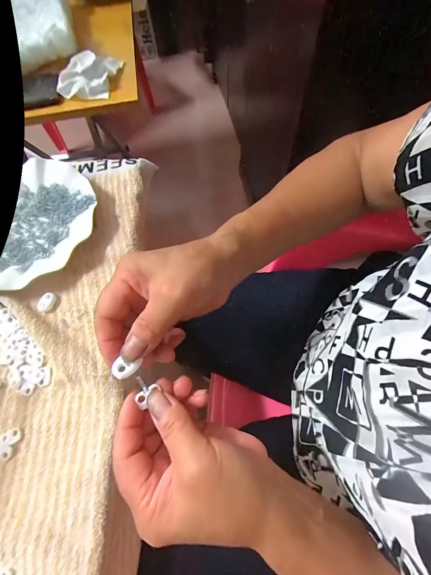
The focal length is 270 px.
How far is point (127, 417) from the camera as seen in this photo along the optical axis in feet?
0.587

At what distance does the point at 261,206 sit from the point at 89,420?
25.4 centimetres

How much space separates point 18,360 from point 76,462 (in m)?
0.117

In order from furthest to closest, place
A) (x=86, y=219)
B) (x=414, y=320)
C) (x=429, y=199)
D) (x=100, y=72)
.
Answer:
1. (x=100, y=72)
2. (x=86, y=219)
3. (x=429, y=199)
4. (x=414, y=320)

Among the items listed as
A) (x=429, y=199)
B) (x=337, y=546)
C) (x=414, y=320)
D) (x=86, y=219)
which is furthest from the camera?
(x=86, y=219)

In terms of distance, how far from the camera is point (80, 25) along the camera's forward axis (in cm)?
61.2

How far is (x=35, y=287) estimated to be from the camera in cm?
30.4

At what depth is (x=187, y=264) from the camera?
0.598 ft

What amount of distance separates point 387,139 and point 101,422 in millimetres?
366

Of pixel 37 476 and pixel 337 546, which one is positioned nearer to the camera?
pixel 337 546

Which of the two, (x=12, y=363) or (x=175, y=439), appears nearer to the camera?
(x=175, y=439)

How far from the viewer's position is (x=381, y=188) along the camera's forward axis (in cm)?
25.8

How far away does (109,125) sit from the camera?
48.09 inches

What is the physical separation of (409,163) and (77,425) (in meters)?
0.362

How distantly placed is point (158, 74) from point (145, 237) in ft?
4.573

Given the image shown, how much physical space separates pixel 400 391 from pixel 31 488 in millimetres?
300

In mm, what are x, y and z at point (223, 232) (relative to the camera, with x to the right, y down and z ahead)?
(7, -44, 212)

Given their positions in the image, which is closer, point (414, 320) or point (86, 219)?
point (414, 320)

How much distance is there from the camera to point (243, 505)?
15.1cm

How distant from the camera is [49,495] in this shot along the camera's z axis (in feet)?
0.757

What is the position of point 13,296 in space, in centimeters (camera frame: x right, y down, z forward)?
(-22.0, 1.0, 29.2)

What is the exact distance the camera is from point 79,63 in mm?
452

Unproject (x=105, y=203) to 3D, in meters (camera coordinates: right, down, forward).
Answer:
(-0.144, -0.110, 0.353)
